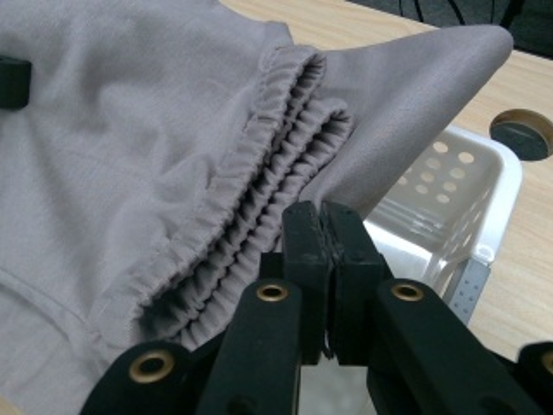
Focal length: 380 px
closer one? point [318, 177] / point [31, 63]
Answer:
Point [318, 177]
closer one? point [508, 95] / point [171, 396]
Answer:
Point [171, 396]
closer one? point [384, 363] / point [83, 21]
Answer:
Point [384, 363]
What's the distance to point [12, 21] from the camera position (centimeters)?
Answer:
17.5 centimeters
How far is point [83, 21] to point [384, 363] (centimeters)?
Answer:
20.3 centimeters
